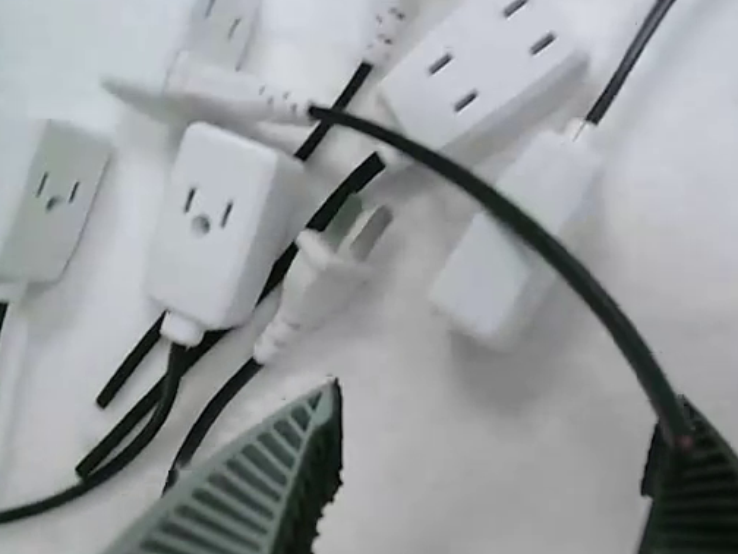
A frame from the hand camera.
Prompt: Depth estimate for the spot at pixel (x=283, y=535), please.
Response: about 0.094 m

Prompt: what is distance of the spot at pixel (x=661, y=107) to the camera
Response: about 0.150 m

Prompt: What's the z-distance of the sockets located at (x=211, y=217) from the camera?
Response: about 0.159 m

